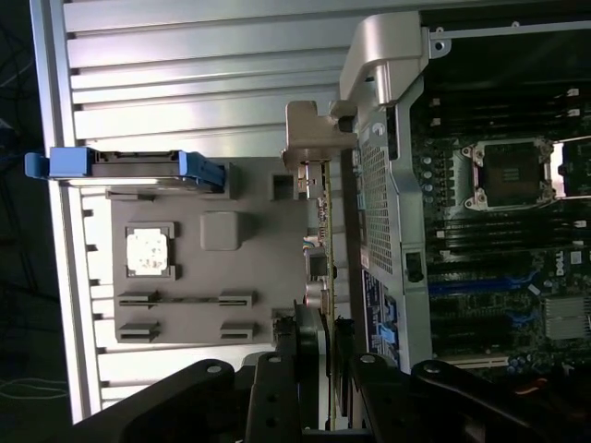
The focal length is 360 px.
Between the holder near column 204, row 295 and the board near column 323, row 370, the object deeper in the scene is the holder.
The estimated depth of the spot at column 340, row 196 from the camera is 406 mm.
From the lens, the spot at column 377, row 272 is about 319 mm away.
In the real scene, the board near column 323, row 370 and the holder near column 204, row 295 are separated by 298 mm, point to point.
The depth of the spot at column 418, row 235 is 240 mm.
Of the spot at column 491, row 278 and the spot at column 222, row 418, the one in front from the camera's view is the spot at column 222, row 418.
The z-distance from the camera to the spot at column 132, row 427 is 75 mm.
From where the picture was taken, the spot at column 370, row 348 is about 394 mm away.
